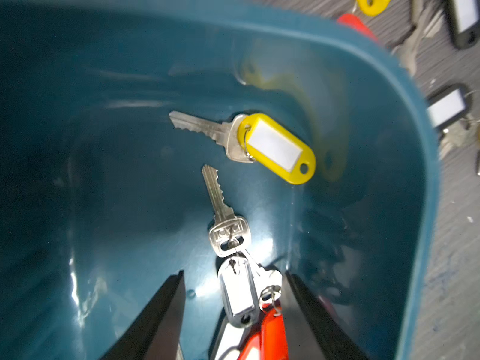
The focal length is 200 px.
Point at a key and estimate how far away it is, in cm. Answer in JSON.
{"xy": [229, 234], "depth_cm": 12.1}
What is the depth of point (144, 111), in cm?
10.5
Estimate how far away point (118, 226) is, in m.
0.113
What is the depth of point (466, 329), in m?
0.176
